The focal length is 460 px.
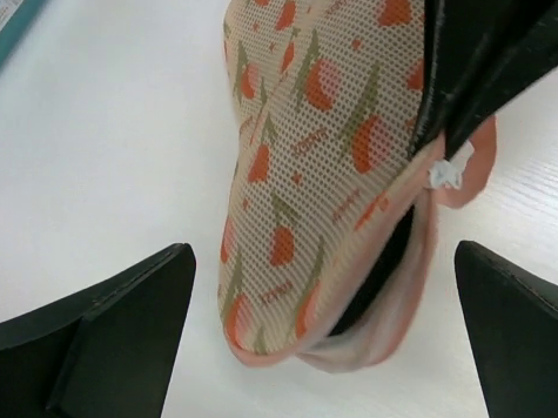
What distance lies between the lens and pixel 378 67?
0.661ft

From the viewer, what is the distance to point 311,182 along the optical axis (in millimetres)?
216

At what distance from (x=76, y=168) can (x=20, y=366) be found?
33.0 cm

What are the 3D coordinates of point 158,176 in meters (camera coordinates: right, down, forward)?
(-0.090, -0.025, 0.353)

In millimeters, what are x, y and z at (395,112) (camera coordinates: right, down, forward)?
(50, -42, 194)

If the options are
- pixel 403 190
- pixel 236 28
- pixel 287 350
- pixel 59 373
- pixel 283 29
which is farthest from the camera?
pixel 236 28

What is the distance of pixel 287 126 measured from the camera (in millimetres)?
233

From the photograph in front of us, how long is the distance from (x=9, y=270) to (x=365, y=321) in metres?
0.301

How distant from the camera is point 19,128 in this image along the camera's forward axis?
39.5 centimetres

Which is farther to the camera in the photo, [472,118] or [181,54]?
[181,54]

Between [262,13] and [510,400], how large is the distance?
263 mm

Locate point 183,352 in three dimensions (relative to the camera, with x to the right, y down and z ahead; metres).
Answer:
(-0.064, 0.098, 0.321)

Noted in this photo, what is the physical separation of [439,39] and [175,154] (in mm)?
251

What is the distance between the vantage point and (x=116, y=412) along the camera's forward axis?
0.329ft

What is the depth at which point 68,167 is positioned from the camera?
375mm

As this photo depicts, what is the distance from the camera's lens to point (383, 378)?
0.285m

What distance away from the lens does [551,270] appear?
271mm

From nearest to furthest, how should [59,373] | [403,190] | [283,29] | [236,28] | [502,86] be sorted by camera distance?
[59,373] < [502,86] < [403,190] < [283,29] < [236,28]

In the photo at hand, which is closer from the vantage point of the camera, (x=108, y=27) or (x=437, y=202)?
(x=437, y=202)

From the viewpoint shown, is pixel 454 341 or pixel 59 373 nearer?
pixel 59 373

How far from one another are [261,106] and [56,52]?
0.228 metres

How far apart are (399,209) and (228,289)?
11.3 centimetres

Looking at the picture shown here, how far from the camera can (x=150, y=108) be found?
1.203 ft
